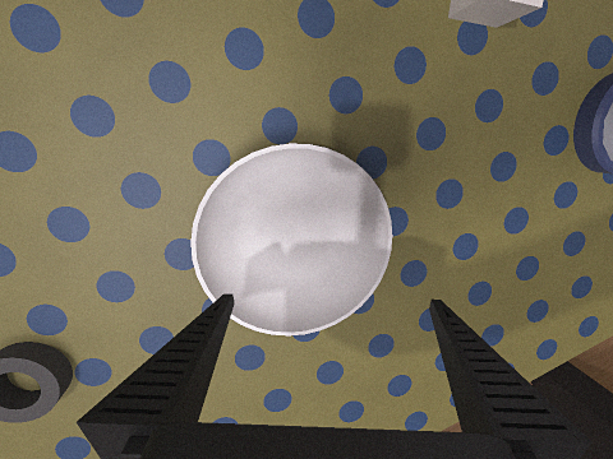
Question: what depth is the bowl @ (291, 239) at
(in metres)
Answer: about 0.264 metres

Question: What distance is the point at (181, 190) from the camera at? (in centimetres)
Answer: about 24.5 centimetres

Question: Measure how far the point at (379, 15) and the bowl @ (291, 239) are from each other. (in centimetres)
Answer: about 17.6 centimetres

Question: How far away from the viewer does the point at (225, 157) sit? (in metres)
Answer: about 0.244 metres

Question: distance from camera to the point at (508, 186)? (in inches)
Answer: about 11.3 inches

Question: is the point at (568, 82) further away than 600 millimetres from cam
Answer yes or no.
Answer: no

